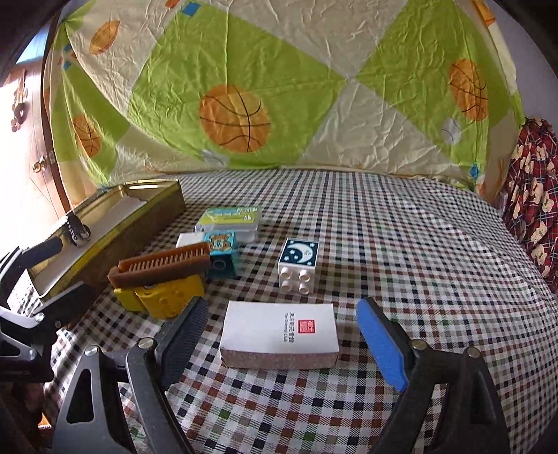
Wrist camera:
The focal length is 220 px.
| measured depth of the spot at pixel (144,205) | 0.24m |
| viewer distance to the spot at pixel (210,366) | 0.13m |
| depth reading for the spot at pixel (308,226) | 0.27m |
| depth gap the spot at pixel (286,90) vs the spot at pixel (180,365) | 0.27m |
